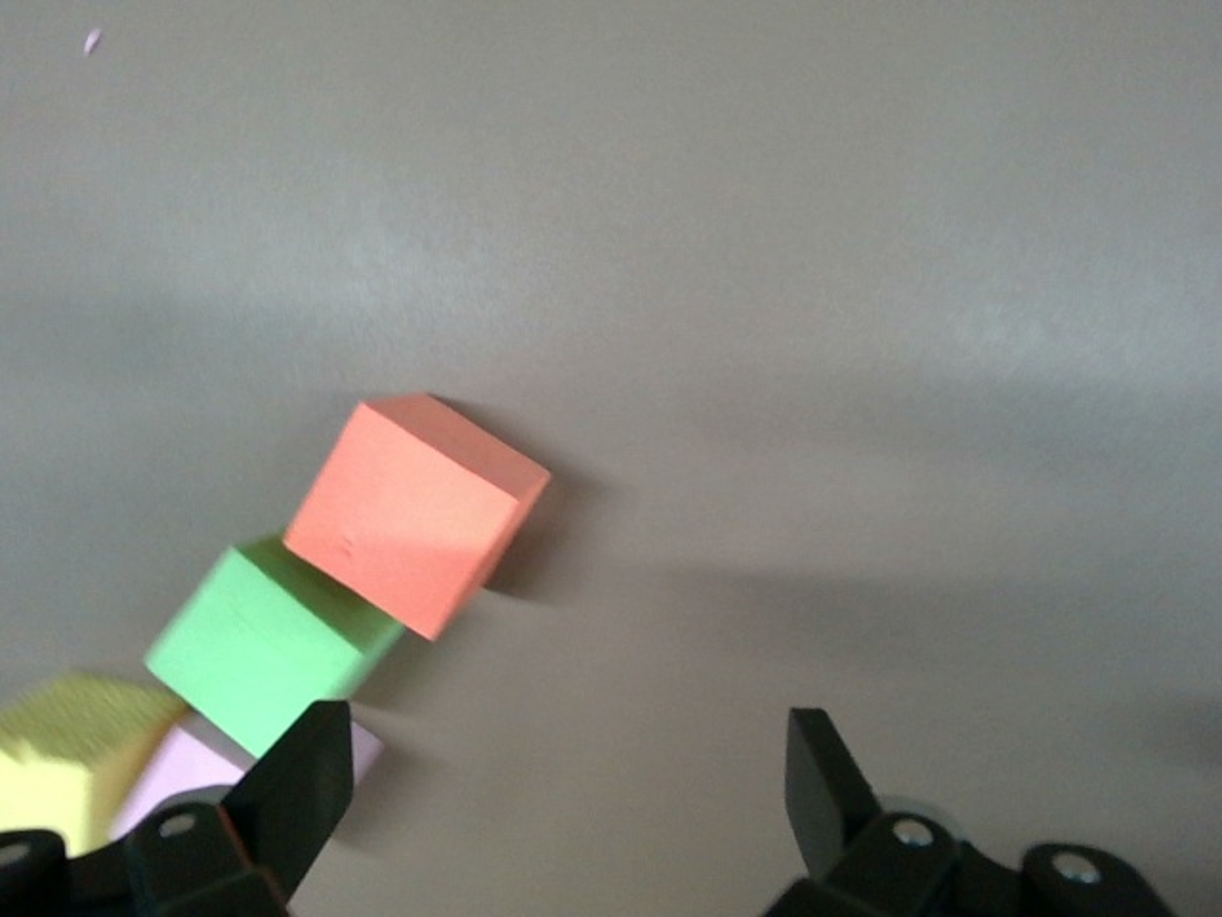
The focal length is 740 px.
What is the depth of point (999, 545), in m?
0.292
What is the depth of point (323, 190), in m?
0.291
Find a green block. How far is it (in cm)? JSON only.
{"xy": [270, 639], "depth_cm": 26.2}
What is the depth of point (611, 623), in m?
0.311
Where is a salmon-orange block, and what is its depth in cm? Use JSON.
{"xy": [417, 501], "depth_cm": 24.9}
